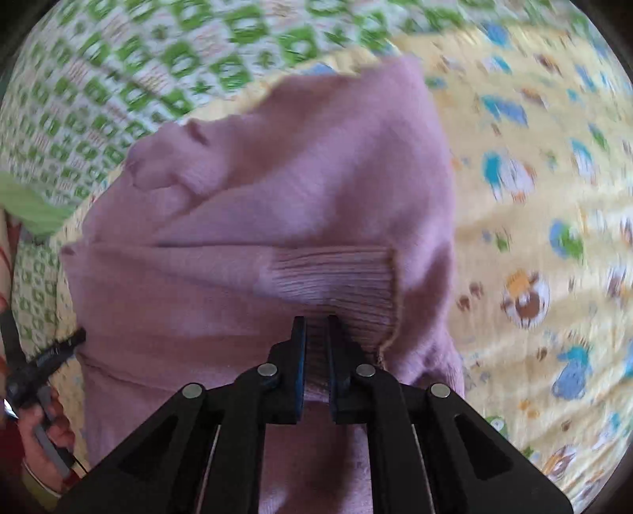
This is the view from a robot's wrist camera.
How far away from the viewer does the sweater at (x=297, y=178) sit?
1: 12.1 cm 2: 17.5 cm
1
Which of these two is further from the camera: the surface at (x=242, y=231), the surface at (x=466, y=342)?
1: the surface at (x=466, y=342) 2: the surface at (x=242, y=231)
2
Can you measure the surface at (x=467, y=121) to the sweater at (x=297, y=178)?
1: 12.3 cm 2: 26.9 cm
1
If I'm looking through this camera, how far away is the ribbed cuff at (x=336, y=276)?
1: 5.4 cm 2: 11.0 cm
2
